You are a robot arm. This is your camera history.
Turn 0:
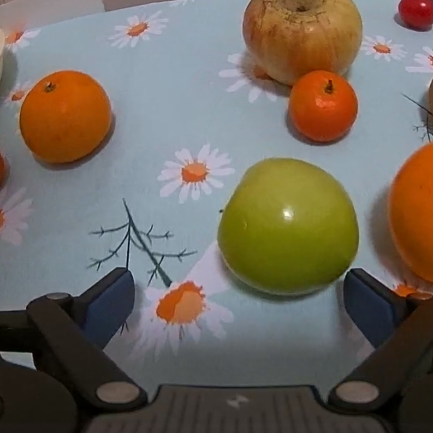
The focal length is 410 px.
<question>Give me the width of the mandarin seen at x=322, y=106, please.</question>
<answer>38 mm</answer>
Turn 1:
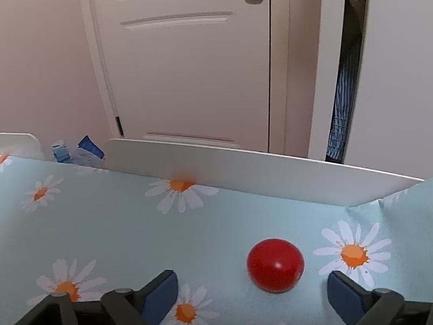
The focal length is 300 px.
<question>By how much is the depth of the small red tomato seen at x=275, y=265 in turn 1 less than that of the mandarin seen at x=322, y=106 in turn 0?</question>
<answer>45 mm</answer>
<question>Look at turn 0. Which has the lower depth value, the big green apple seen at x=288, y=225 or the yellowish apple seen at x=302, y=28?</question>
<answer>The big green apple</answer>
